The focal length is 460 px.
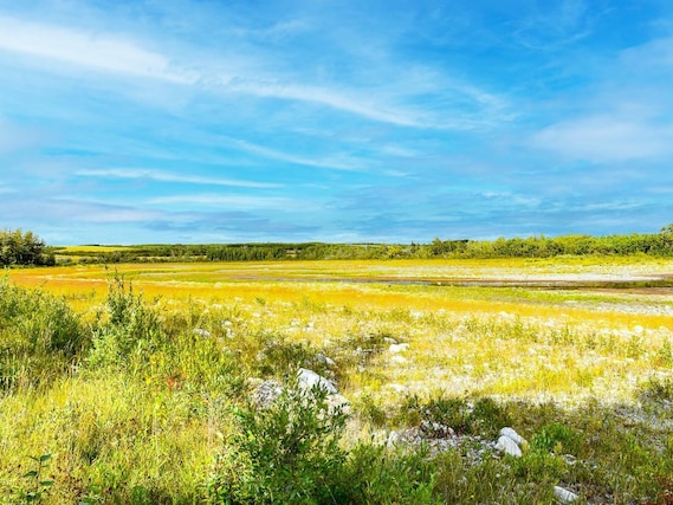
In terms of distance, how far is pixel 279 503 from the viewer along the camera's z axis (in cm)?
382

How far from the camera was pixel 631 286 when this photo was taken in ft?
170

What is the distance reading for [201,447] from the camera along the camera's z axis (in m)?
5.10

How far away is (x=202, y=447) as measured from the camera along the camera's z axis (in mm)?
5024

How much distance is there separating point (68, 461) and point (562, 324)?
20.7m

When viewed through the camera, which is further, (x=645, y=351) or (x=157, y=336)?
(x=645, y=351)

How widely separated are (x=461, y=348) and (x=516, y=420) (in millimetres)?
6997

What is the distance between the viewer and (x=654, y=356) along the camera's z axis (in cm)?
1362

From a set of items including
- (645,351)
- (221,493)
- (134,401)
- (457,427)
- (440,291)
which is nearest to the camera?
(221,493)

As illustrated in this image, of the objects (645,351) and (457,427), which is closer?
(457,427)

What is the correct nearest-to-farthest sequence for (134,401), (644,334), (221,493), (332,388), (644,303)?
(221,493) → (134,401) → (332,388) → (644,334) → (644,303)

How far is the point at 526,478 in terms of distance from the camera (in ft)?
18.1

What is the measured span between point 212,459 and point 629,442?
5.97m

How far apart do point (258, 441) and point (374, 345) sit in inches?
441

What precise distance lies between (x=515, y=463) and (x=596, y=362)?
915 cm

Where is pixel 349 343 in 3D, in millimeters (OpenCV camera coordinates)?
(449, 3091, 15695)

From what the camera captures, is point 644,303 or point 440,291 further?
point 440,291

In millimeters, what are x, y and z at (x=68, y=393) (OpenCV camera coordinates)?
(-3704, 1949, 6546)

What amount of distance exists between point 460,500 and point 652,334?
17.7 metres

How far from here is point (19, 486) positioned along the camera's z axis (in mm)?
4027

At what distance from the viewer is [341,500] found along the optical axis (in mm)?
4285

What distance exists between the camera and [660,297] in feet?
128

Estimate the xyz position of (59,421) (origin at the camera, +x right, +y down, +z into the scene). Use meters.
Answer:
(-3.03, 1.86, 5.20)
